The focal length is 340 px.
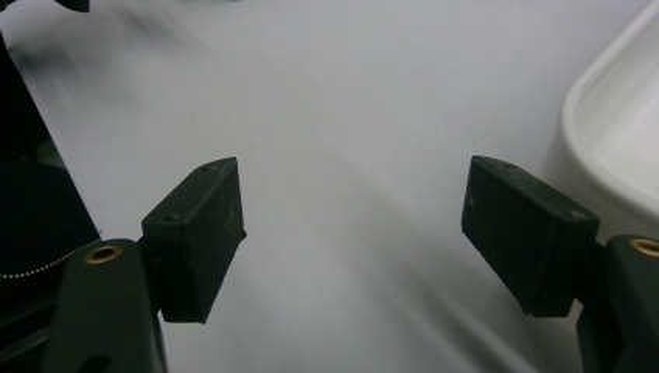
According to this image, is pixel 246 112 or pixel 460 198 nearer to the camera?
pixel 460 198

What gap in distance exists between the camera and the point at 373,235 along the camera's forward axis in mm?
165

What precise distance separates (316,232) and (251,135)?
8.4cm

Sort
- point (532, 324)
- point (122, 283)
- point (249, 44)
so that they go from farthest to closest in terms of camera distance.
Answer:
point (249, 44) > point (532, 324) > point (122, 283)

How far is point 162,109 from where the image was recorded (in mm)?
253

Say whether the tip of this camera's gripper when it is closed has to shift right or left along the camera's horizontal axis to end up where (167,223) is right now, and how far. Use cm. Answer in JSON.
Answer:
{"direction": "left", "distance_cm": 4.2}

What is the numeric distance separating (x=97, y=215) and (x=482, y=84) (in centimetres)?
25.0

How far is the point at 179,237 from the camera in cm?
7.0

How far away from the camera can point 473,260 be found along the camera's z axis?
14.8cm

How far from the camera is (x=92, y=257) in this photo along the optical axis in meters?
0.068

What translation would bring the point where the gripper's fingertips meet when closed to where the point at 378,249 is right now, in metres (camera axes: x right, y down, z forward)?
(0.015, 0.023, 0.048)

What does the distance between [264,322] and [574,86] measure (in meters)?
0.201

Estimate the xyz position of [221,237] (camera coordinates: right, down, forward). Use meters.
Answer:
(-0.028, 0.013, 0.088)

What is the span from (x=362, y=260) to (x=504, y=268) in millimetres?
80

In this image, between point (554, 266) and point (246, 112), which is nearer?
point (554, 266)

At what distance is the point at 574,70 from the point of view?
0.620 ft

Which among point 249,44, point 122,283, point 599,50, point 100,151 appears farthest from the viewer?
point 249,44

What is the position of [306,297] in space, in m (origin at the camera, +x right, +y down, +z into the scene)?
(-0.010, 0.052, 0.156)

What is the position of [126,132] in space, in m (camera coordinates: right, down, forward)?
(-0.149, -0.039, 0.248)

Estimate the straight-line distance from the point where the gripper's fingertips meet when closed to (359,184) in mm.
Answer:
70

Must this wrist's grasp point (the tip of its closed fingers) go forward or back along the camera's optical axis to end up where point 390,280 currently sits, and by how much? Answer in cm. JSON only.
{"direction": "forward", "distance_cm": 4.0}

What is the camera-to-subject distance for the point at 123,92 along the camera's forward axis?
275 mm

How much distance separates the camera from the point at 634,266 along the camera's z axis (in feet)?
0.202

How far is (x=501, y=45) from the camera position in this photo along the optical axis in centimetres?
21.1

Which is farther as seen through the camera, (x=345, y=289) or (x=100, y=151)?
(x=100, y=151)

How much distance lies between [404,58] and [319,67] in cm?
5.9

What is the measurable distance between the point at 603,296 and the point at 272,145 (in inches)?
6.91
